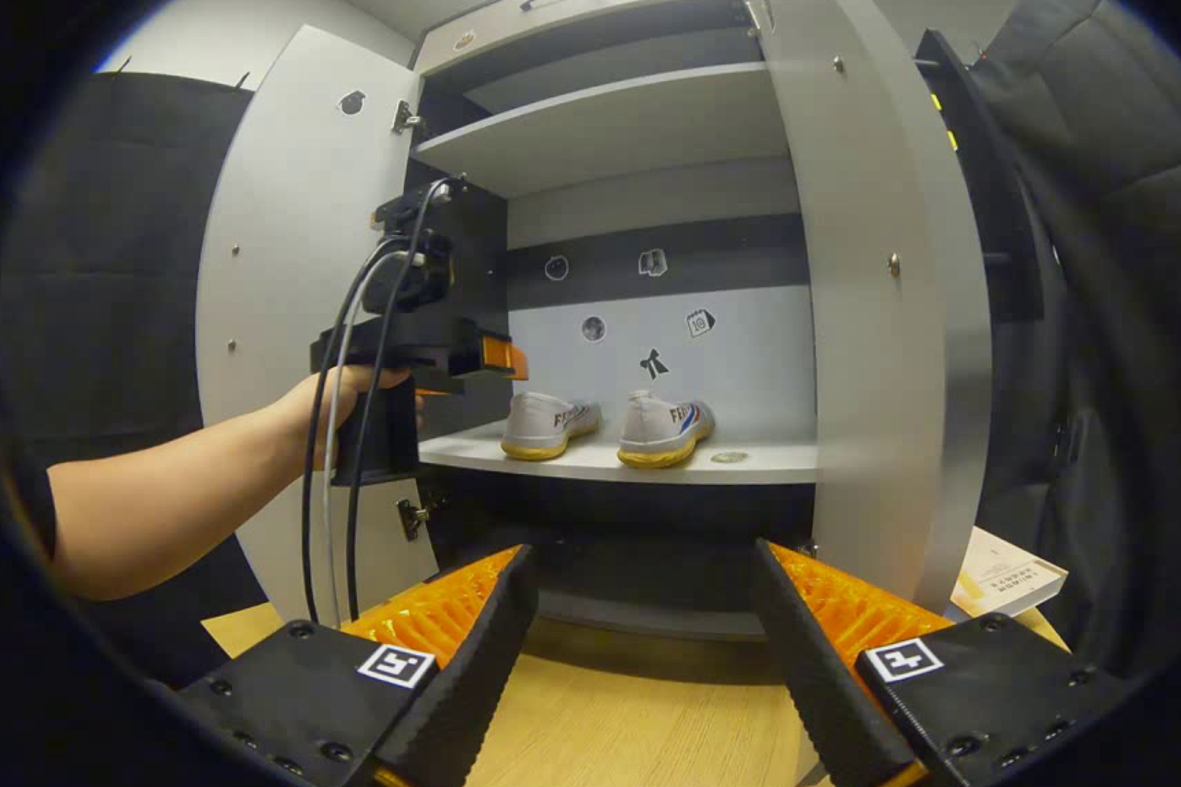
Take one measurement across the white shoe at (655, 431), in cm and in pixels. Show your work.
Real size ≈ 7.2 cm
Endpoints: (623, 425), (699, 440)
Size in the image = √((699 − 623)² + (440 − 425)²) = 77 px
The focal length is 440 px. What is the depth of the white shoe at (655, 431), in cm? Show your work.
Depth = focal length × real size / size in the image = 440 × 7.2 / 77 = 41.1 cm
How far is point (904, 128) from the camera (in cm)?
8.9
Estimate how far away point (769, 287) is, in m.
0.61
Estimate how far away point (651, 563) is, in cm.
50.9
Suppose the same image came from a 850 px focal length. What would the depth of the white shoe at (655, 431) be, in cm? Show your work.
Depth = focal length × real size / size in the image = 850 × 7.2 / 77 = 79.5 cm
